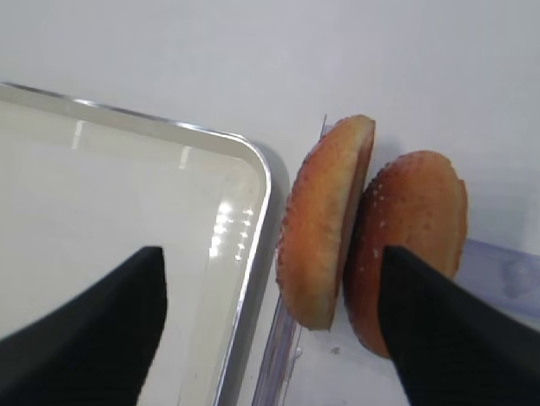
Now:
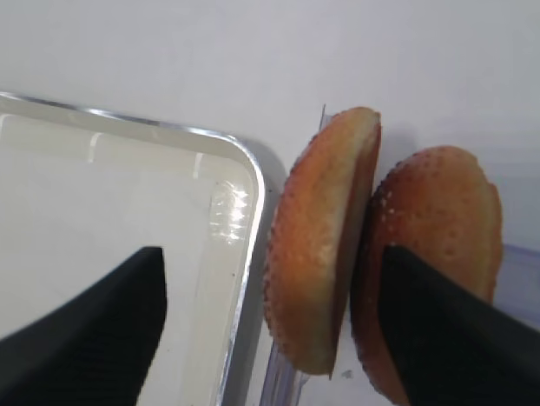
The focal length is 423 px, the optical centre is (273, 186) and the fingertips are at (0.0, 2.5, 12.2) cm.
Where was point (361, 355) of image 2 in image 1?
[352, 318]
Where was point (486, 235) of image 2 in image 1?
[455, 215]
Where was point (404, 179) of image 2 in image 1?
[392, 174]
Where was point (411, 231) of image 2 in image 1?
[397, 212]
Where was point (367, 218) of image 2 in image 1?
[361, 206]
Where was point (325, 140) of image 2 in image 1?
[334, 137]
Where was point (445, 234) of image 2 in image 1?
[423, 214]
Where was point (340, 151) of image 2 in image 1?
[346, 146]
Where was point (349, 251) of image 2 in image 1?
[348, 227]
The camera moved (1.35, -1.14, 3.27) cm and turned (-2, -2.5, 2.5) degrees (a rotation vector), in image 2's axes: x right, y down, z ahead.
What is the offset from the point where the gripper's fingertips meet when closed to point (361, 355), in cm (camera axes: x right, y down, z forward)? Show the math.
In image 1: (352, 318)
Lens distortion: small
Without the rotation = (352, 318) rotated by (2, 2.5, -2.5) degrees = (376, 299)
Parallax in y = 299 − 355 = -56 px
Pixels from centre = 299 − 186 = 113 px
Depth = (focal length × move down − pixels from centre × move ahead) / parallax = (423 × (-1.14) − 113 × 3.27) / (-56) = (-482.22 − 369.51) / (-56) = -851.73 / (-56) = 15.2 cm
Right of the camera = (x − centre x) × depth / focal length = (361 − 273) × 15.2 / 423 = 3.2 cm
Down from the camera = (y − centre y) × depth / focal length = (355 − 186) × 15.2 / 423 = 6.1 cm
From the fingertips = (right, down, depth) − fingertips = (3.2, 6.1, 15.2) − (0.0, 2.5, 12.2) = (3.2, 3.6, 3.0) cm
Would the fingertips close on that exact spot? no
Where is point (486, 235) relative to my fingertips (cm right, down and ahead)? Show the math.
In image 1: (455, 215)
Lens distortion: small
Without the rotation = (455, 215) rotated by (2, 2.5, -2.5) degrees = (478, 192)
Parallax in y = 192 − 235 = -43 px
Pixels from centre = 192 − 186 = 6 px
Depth = (focal length × move down − pixels from centre × move ahead) / parallax = (423 × (-1.14) − 6 × 3.27) / (-43) = (-482.22 − 19.62) / (-43) = -501.84 / (-43) = 11.7 cm
Right of the camera = (x − centre x) × depth / focal length = (486 − 273) × 11.7 / 423 = 5.9 cm
Down from the camera = (y − centre y) × depth / focal length = (235 − 186) × 11.7 / 423 = 1.4 cm
From the fingertips = (right, down, depth) − fingertips = (5.9, 1.4, 11.7) − (0.0, 2.5, 12.2) = (5.9, -1.1, -0.5) cm
Would the fingertips close on that exact spot? no
